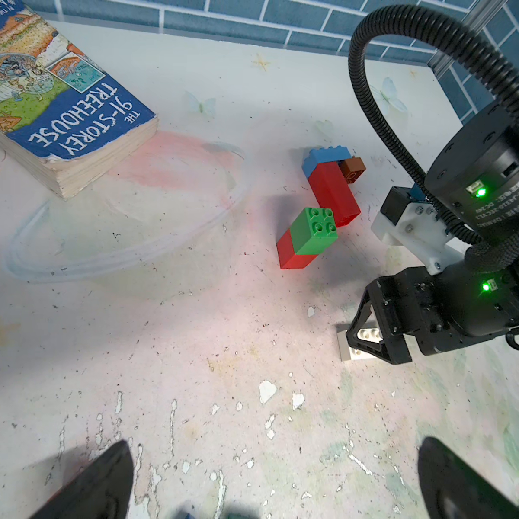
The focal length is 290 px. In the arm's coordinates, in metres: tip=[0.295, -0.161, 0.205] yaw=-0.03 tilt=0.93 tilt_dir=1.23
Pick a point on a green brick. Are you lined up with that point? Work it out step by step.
Green brick: pixel (315, 235)
Going straight down, the gripper lands at: (192, 420)
Offset right in the picture ≈ 0.089 m
Offset up in the picture ≈ 0.156 m
Picture right, in the arm's axes = (cos(yaw), sin(yaw)) = (cos(-0.03), sin(-0.03)) = (1.000, -0.030)
Picture up, in the arm's axes = (-sin(yaw), cos(yaw)) = (0.030, 1.000)
Move = offset right * picture right + offset up * picture up = 0.089 * (1.000, -0.030) + 0.156 * (0.030, 1.000) = (0.094, 0.153) m
Goal = tip + move = (0.295, -0.161) + (0.094, 0.153) = (0.389, -0.008) m
Length of the move = sqrt(0.094^2 + 0.153^2) = 0.180 m
Lined up (within 0.02 m)? 0.180 >= 0.02, so no
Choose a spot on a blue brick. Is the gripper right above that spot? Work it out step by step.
Blue brick: pixel (334, 154)
Going straight down, the gripper lands at: (192, 420)
Offset right in the picture ≈ 0.152 m
Offset up in the picture ≈ 0.311 m
Picture right, in the arm's axes = (cos(yaw), sin(yaw)) = (cos(-0.03), sin(-0.03)) = (1.000, -0.030)
Picture up, in the arm's axes = (-sin(yaw), cos(yaw)) = (0.030, 1.000)
Move = offset right * picture right + offset up * picture up = 0.152 * (1.000, -0.030) + 0.311 * (0.030, 1.000) = (0.161, 0.306) m
Goal = tip + move = (0.295, -0.161) + (0.161, 0.306) = (0.456, 0.145) m
Length of the move = sqrt(0.161^2 + 0.306^2) = 0.346 m
Lined up (within 0.02 m)? 0.346 >= 0.02, so no
